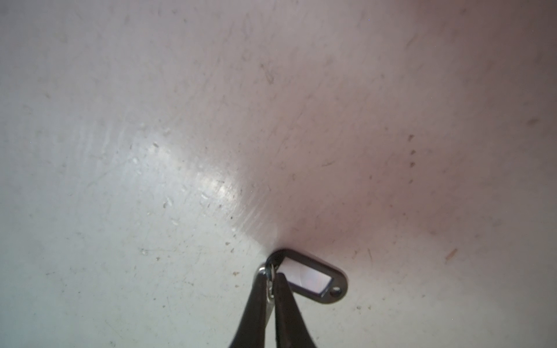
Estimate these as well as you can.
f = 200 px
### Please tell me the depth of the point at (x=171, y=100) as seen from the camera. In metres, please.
It's about 0.083 m away.

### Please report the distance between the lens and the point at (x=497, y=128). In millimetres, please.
It's 77 mm away.

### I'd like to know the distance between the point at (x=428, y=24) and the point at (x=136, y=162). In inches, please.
It's about 5.1 in.

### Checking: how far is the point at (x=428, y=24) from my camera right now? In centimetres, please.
The depth is 6.7 cm.

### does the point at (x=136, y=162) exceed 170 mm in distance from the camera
No

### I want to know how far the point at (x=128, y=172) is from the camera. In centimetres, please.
The depth is 9.7 cm.

